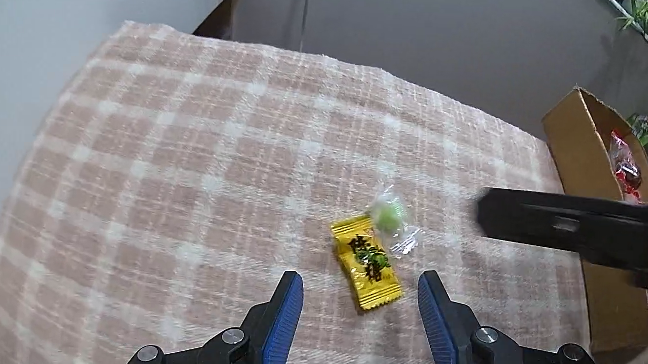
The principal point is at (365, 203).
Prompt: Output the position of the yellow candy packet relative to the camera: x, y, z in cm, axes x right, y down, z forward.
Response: (0.1, 2.9, 14.9)

